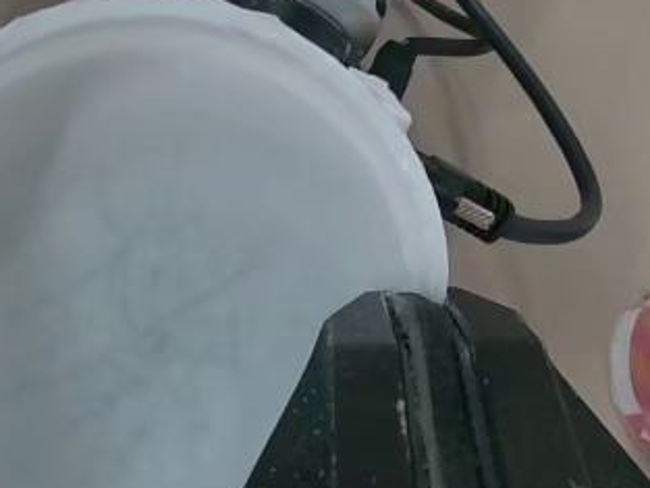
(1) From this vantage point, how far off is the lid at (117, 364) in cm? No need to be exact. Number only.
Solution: 12
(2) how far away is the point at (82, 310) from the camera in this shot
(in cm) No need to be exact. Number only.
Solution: 12
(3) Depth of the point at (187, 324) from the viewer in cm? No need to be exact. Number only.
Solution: 12
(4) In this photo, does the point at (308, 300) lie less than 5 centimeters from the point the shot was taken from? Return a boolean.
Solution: False
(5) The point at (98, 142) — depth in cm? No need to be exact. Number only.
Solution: 11
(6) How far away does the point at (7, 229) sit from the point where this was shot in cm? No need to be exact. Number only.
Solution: 11
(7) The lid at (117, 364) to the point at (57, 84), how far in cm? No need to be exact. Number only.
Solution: 4
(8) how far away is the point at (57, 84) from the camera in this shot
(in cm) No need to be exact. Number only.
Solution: 10
